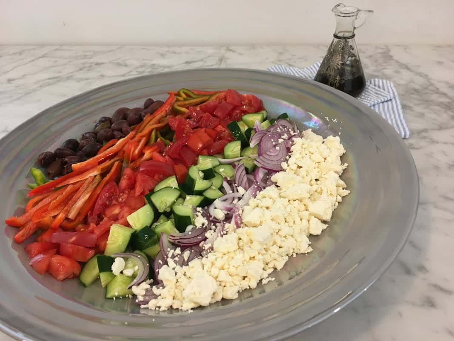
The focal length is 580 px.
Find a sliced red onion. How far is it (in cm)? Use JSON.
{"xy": [189, 238], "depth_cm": 60.2}
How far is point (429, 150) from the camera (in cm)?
76.1
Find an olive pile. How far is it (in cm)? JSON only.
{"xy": [94, 139], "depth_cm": 75.8}
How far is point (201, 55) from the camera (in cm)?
110.6
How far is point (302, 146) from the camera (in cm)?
69.7
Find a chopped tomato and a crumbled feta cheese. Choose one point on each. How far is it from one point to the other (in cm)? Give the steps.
Chopped tomato: pixel (74, 238), depth ~ 60.8 cm
Crumbled feta cheese: pixel (261, 229), depth ~ 57.0 cm
Difference across the image ~ 19.5 cm
Depth difference = 60.8 - 57.0 = 3.8 cm
Straight-line distance = sqrt(difference across the image**2 + depth difference**2) = sqrt(19.5**2 + 3.8**2) = 19.9 cm
